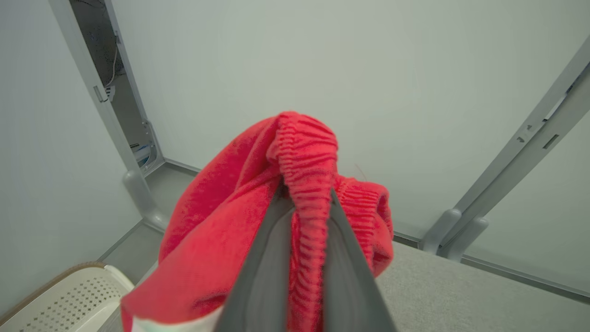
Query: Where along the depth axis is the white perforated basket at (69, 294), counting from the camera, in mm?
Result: Roughly 469 mm.
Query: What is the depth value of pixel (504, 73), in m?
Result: Roughly 0.372 m.
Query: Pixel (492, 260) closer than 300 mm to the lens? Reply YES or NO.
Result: NO.
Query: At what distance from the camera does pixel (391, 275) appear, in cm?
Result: Roughly 32.0 cm.
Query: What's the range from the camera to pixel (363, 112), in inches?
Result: Roughly 19.2 in.
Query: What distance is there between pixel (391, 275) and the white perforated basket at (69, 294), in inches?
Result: Roughly 26.5 in.
